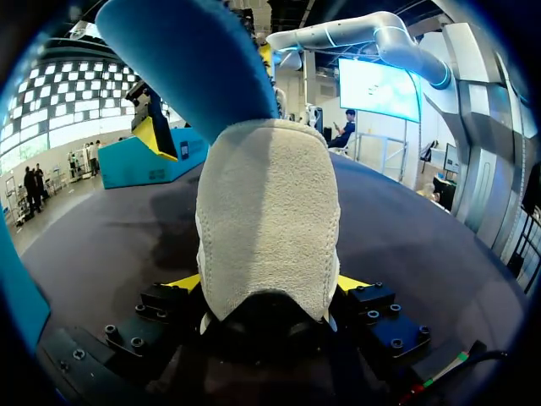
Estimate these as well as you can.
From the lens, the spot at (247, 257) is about 6cm away.
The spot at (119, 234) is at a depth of 19cm.
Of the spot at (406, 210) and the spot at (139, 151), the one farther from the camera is the spot at (139, 151).
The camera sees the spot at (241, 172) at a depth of 6cm.
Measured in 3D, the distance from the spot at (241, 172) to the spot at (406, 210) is 34cm.
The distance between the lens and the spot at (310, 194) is 6cm.
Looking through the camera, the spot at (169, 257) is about 16cm away.
